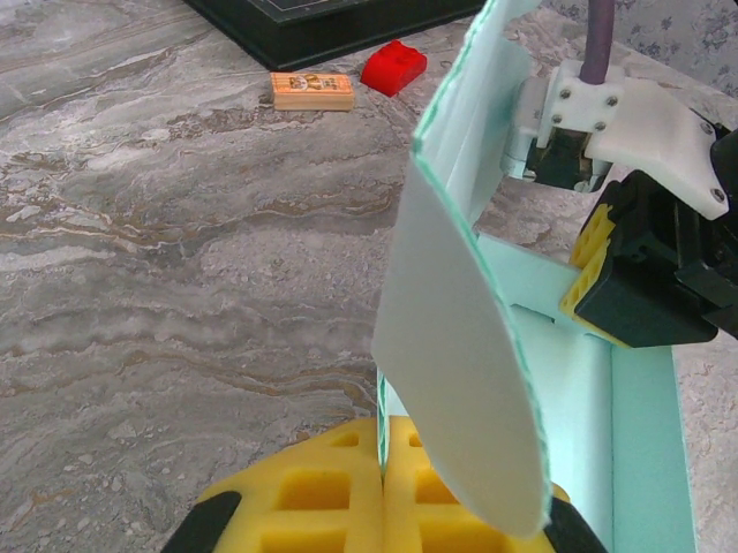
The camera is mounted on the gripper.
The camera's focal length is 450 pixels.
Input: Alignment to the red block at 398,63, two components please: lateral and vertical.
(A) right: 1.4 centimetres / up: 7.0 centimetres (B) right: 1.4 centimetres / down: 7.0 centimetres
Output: A
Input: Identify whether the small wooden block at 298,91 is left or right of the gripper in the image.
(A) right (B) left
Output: B
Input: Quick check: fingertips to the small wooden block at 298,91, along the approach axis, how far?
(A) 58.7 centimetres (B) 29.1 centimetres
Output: B
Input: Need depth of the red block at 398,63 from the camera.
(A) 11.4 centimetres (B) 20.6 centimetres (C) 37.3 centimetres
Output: C
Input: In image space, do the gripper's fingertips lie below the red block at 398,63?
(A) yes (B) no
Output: A
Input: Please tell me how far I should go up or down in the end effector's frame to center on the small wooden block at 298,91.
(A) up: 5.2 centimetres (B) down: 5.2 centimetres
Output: A
